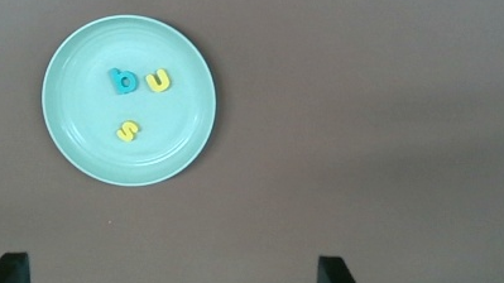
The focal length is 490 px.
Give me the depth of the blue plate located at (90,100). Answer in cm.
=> 57.6 cm
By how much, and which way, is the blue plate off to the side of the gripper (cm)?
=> Left: 12.6 cm
